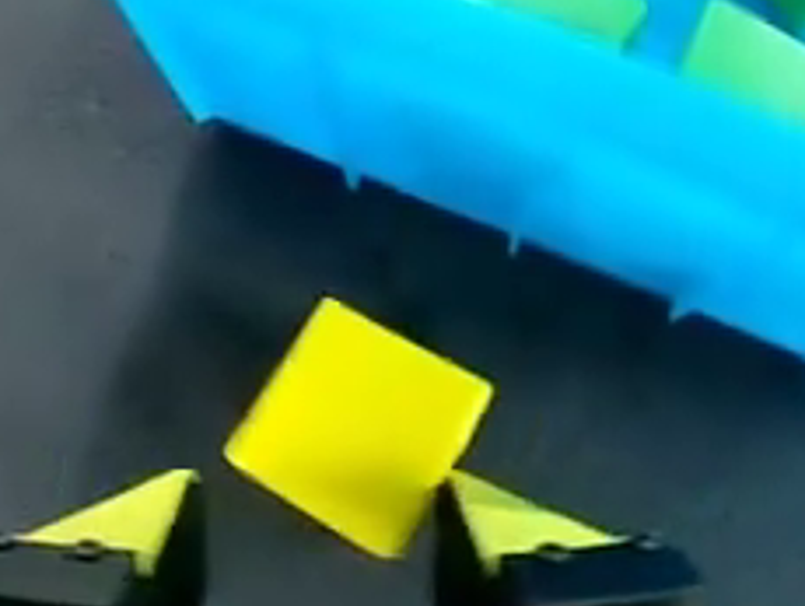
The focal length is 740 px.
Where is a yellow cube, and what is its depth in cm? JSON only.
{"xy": [365, 418], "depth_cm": 10.2}
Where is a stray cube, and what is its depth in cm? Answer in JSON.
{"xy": [747, 57], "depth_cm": 11.1}
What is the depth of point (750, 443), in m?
0.12
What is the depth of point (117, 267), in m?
0.15
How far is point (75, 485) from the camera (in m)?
0.14
